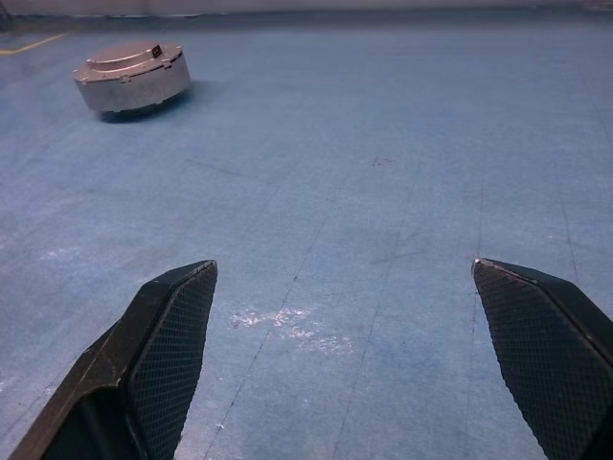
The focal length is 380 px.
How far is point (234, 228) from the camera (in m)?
0.213
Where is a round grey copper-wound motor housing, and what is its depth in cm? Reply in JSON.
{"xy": [132, 76], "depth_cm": 31.9}
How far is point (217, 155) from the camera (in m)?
0.280
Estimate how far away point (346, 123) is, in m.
0.298
